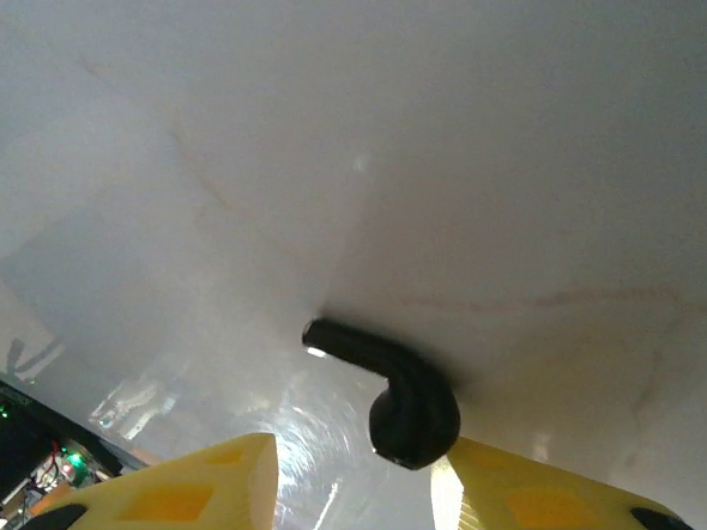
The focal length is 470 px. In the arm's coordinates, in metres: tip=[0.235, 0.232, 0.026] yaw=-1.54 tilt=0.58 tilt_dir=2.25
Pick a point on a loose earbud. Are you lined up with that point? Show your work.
Loose earbud: pixel (399, 389)
Where the gripper would land: (382, 406)
Gap right in the picture ≈ 0.005 m
Gap up in the picture ≈ 0.020 m
Picture right, in the arm's axes = (cos(yaw), sin(yaw)) = (cos(-1.54), sin(-1.54)) = (0.031, -1.000)
Picture up, in the arm's axes = (-sin(yaw), cos(yaw)) = (1.000, 0.031)
Move = gap right × picture right + gap up × picture up = 0.005 × (0.031, -1.000) + 0.020 × (1.000, 0.031) = (0.020, -0.004) m
New position = tip + move = (0.235, 0.232) + (0.020, -0.004) = (0.255, 0.228) m
Distance to move = √(0.020² + (-0.004)²) = 0.02040 m
Lined up (within 0.02 m)? 0.02040 ≥ 0.02, so no
